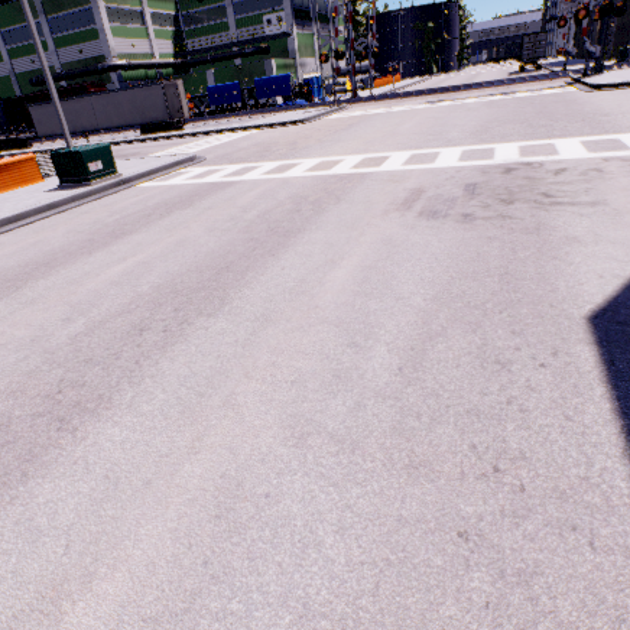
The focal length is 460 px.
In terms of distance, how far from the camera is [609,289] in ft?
16.2

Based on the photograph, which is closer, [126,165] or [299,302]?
[299,302]

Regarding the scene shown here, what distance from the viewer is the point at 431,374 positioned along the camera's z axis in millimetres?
3896

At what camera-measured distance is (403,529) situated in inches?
103

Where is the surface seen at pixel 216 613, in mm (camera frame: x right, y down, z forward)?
(-498, 1484, 2257)

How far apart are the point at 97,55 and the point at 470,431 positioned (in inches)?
2490

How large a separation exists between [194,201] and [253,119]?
30821mm

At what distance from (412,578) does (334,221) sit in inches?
264

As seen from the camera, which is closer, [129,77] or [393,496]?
[393,496]

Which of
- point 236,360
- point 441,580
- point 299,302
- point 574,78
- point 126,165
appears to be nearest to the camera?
point 441,580

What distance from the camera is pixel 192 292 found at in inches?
239

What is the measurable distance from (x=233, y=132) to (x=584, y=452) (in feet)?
101

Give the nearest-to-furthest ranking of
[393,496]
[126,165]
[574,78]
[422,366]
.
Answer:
[393,496] < [422,366] < [126,165] < [574,78]

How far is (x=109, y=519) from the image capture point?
2.82m

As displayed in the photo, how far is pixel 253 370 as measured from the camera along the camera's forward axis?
4.21 m

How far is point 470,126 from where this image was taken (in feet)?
58.4

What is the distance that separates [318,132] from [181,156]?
25.2ft

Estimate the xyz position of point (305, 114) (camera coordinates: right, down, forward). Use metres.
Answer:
(-0.76, -14.00, 32.50)

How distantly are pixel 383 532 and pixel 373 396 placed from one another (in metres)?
1.24

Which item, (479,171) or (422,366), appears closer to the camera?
(422,366)

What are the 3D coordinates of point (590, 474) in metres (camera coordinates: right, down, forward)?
(1.62, 0.95, 2.85)

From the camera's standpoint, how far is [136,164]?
1829 centimetres

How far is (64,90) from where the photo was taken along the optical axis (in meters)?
49.3
